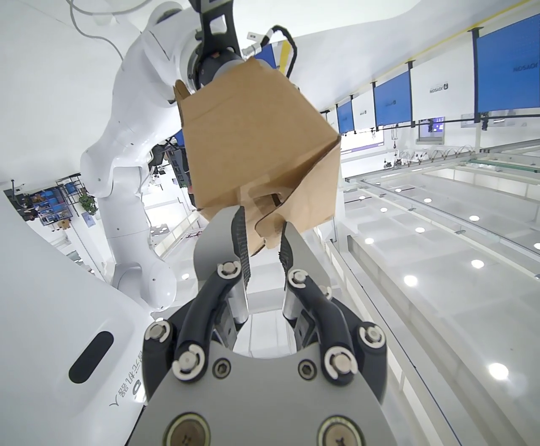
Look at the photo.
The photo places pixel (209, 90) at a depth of 15 cm.
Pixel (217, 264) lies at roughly 9 cm from the camera.
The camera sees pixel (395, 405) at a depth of 306 cm.
